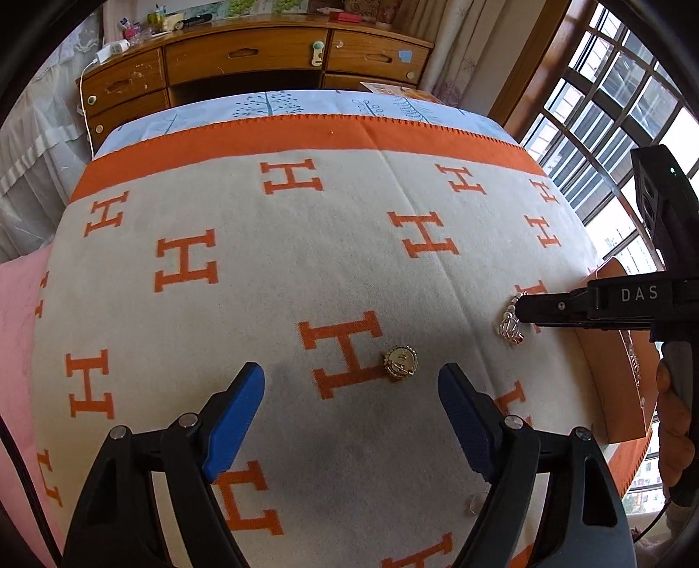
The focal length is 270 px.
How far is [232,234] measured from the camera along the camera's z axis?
167 millimetres

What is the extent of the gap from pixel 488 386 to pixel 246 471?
152 millimetres

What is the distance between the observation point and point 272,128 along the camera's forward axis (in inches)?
9.08

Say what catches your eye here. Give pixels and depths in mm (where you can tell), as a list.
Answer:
- gold round brooch [399,363]: 144 mm
- wooden desk [244,57]

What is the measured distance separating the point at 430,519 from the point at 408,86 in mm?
1059

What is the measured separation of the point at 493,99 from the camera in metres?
0.59

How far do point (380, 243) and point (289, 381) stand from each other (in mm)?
110

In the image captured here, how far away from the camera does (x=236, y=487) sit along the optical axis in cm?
10.3

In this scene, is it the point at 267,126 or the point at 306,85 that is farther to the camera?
the point at 306,85

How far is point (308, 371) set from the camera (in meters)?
0.14

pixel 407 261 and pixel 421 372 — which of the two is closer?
pixel 421 372

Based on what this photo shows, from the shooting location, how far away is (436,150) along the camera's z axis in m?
0.26

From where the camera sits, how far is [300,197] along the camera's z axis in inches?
7.53

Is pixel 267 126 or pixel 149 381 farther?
pixel 267 126

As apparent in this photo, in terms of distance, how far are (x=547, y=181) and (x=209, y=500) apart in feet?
1.64

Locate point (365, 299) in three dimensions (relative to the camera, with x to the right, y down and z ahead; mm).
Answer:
(10, 2, 163)

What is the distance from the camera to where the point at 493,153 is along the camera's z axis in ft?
0.98

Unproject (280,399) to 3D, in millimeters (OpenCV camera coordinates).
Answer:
(-35, 53, 129)
